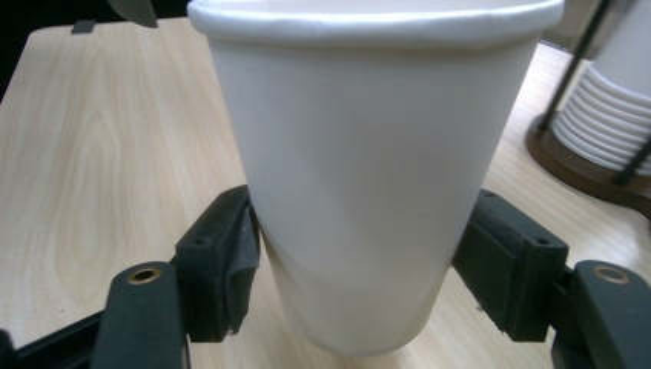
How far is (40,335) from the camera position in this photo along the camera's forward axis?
0.423ft

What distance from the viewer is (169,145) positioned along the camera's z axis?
8.90 inches

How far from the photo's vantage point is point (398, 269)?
0.068m

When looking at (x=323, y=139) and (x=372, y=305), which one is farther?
(x=372, y=305)

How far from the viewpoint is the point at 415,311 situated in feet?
0.265

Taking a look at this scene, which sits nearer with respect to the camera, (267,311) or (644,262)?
(267,311)

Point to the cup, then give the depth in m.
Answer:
[369,154], 0.050 m

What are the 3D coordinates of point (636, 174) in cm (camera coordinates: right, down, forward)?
(19.6, -0.6, 20.8)

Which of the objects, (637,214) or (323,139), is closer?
(323,139)

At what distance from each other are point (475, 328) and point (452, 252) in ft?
0.285

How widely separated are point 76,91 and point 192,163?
0.490 ft

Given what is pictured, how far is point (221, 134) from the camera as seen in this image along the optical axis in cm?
23.9

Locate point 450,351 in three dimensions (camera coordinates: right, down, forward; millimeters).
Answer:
(51, 67, 134)

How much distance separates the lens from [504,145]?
0.251 meters

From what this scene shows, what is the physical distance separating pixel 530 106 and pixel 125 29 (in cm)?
43.9

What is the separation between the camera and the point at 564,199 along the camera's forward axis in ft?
0.685

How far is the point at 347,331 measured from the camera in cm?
8.2

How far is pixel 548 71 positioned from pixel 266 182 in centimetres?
42.5
